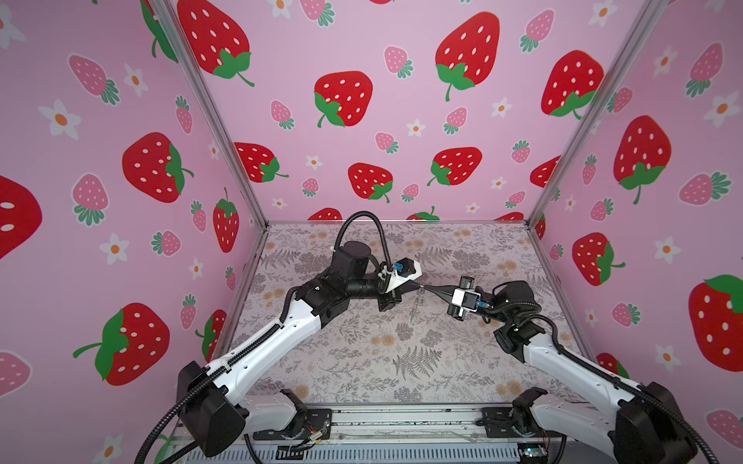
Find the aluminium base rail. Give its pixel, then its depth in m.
(375, 425), 0.767 m
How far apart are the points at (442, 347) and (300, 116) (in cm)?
87.8
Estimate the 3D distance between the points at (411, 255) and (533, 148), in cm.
59.1
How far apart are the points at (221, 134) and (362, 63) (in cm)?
50.7
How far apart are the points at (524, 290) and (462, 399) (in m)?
0.407
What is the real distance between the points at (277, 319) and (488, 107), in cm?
88.6
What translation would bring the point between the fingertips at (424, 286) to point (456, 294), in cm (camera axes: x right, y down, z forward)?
5.1, 0.2, -10.2
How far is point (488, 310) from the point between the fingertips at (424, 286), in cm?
16.3
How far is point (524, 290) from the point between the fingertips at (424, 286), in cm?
21.4
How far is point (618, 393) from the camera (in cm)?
44.3
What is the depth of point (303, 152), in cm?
102.8
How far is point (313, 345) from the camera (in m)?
0.901
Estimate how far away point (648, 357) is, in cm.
69.6
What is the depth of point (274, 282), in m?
1.056
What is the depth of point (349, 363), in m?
0.865
